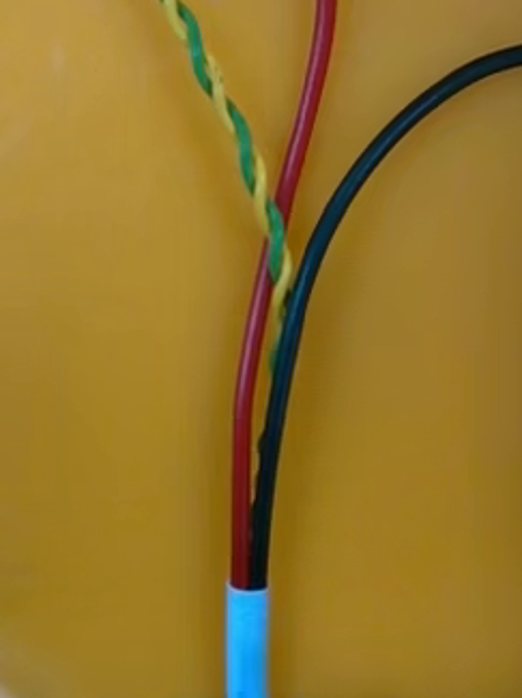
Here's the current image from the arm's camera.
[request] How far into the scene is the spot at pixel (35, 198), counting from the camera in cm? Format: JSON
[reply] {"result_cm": 8.5}
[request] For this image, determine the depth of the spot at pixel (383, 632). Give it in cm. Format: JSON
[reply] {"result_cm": 9.8}
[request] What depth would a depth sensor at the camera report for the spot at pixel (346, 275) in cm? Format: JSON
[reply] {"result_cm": 8.7}
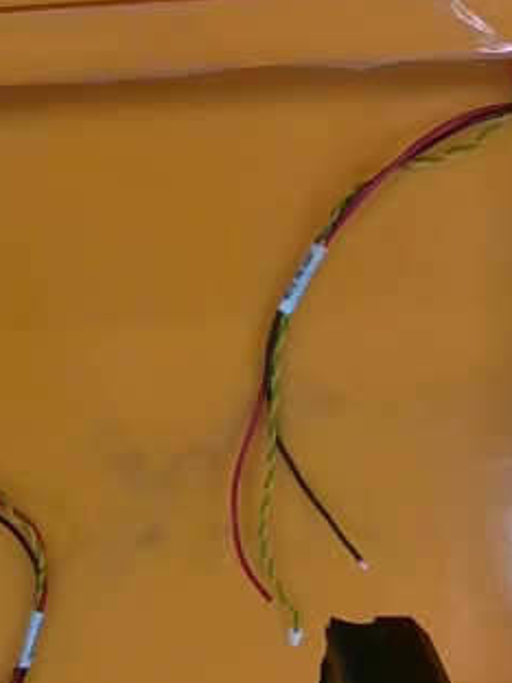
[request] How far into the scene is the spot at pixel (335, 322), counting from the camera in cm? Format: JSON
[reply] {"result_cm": 27.8}
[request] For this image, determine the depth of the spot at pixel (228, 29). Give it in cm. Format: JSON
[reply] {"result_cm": 18.0}
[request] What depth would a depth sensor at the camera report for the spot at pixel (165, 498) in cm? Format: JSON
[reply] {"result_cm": 29.6}
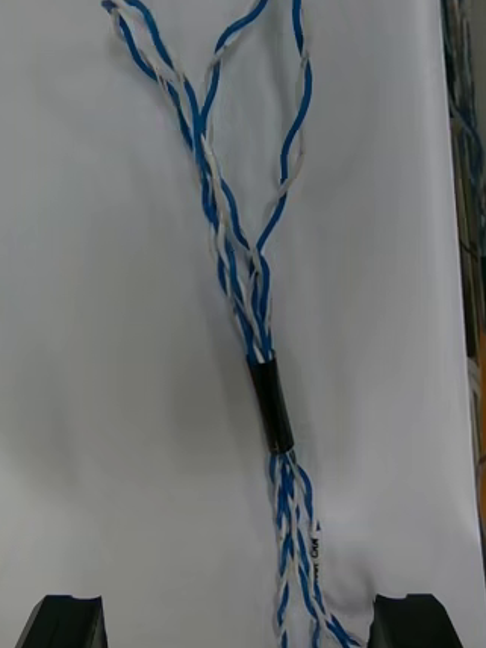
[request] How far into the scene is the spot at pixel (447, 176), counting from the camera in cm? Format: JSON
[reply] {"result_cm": 10.5}
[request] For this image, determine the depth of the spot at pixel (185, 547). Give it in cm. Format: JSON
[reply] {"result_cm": 12.9}
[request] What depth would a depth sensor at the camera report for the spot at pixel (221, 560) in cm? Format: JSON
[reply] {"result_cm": 13.0}
